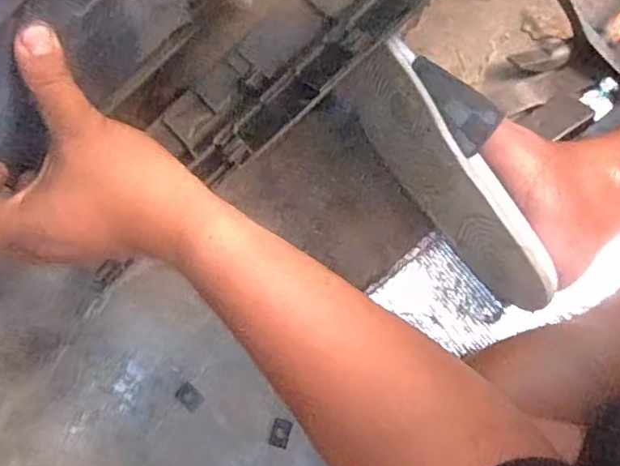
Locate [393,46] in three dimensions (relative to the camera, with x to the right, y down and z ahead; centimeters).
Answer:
(7.3, -16.2, 50.6)

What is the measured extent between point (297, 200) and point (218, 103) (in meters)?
0.126

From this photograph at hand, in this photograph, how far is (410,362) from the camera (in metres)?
0.329

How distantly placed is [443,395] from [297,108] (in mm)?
300

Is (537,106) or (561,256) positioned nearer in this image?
(561,256)

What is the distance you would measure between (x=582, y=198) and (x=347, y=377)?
1.044ft

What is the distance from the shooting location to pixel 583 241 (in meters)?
0.509

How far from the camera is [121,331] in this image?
22.38 inches

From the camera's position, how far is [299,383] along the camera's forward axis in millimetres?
319

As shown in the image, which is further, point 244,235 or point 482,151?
point 482,151

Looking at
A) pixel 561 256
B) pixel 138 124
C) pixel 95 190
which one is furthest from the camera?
pixel 138 124

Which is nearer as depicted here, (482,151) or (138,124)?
(482,151)

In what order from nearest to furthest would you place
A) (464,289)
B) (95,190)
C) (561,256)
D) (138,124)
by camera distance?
(95,190) → (561,256) → (464,289) → (138,124)

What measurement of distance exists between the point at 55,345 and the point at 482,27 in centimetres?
56.1

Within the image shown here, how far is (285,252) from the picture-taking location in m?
0.342

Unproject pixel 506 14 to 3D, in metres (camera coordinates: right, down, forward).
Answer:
(0.222, -0.247, 0.656)

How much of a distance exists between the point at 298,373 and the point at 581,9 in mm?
580

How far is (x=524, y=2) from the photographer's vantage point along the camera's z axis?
659mm

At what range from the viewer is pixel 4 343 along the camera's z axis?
1.834 feet

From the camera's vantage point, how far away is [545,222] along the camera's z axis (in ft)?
1.646

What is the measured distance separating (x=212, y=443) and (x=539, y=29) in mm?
559

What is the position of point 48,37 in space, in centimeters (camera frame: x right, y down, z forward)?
(-14.1, -10.5, 31.4)

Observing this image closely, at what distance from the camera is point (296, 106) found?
0.527 meters
